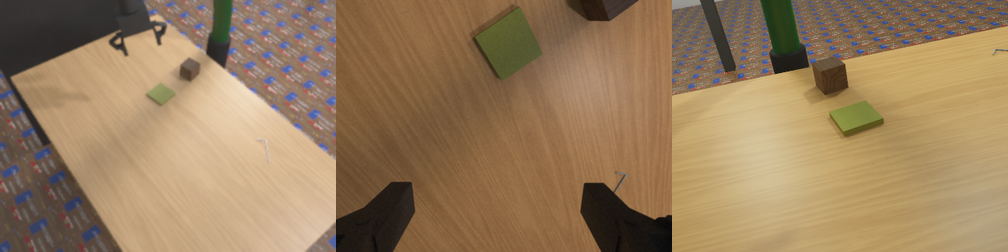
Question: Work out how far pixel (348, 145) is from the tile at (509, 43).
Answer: ~27.1 cm

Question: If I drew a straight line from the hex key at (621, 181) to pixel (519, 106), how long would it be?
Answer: ~29.4 cm

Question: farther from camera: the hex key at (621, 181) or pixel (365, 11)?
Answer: the hex key at (621, 181)

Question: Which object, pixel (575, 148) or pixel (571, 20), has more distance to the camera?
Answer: pixel (575, 148)

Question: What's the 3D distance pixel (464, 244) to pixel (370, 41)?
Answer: ~40.1 cm

